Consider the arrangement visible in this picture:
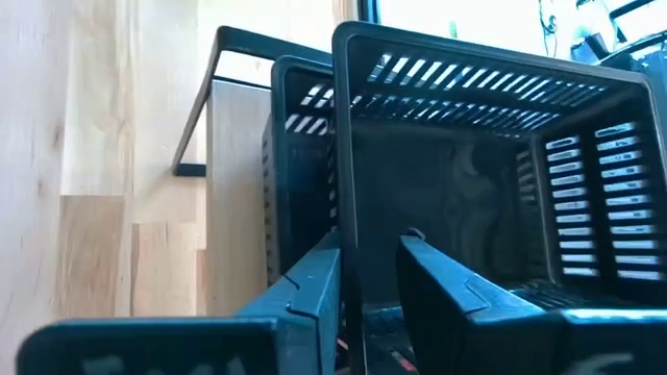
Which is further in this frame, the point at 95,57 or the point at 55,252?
the point at 95,57

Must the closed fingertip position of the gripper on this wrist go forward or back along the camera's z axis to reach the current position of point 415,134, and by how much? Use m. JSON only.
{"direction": "forward", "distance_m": 0.088}

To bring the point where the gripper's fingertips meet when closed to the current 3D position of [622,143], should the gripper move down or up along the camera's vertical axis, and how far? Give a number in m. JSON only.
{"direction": "up", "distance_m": 0.044}

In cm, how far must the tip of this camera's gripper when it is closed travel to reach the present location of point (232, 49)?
9.8

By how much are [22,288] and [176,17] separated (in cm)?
24.5

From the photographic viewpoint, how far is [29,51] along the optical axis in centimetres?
24.4

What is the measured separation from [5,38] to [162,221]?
6.51 inches

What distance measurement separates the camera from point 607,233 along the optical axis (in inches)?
7.70

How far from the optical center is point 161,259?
0.273 metres

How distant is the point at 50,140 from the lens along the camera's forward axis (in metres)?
0.244

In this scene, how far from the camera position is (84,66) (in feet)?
0.856

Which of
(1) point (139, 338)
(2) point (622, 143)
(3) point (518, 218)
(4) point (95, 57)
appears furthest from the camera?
(4) point (95, 57)

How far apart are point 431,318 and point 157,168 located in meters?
0.271

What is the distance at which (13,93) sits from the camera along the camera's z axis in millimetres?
236

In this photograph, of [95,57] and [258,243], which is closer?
[258,243]

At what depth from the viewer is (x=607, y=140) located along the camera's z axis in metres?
0.196

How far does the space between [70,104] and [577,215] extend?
36.3 centimetres

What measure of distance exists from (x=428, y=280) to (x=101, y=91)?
29.7 centimetres

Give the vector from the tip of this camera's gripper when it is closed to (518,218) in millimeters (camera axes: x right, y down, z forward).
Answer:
(106, 1, 110)

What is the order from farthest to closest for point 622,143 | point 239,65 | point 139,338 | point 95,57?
point 95,57 → point 622,143 → point 239,65 → point 139,338

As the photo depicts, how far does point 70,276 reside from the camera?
0.789 feet

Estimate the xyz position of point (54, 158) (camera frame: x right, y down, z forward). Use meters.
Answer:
(-0.208, -0.022, 0.244)

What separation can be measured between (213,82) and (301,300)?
0.438 feet

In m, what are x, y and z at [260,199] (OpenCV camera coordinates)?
(-0.039, 0.005, 0.166)

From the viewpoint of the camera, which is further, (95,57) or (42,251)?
(95,57)

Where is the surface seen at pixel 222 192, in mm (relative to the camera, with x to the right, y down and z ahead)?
(-55, 2, 158)

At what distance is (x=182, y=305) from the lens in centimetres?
27.8
